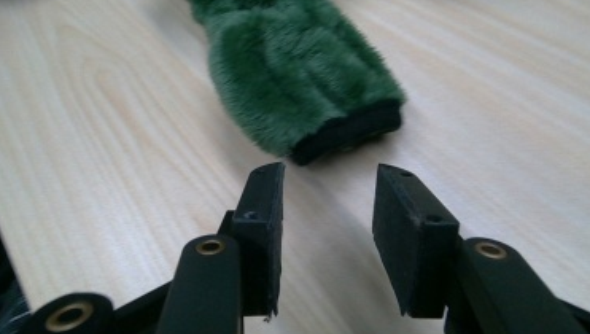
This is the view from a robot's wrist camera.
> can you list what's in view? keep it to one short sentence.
there's a fuzzy green item with a black edge, a light wood-look surface, and the two black fingers of the gripper.
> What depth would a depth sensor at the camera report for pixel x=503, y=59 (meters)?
about 0.144 m
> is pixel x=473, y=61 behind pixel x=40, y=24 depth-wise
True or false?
false
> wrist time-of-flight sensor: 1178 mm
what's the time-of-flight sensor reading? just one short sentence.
the time-of-flight sensor reads 1178 mm.
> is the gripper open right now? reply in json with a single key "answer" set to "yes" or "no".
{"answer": "yes"}
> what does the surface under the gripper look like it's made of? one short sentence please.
it looks like wood or a wood-grain laminate.
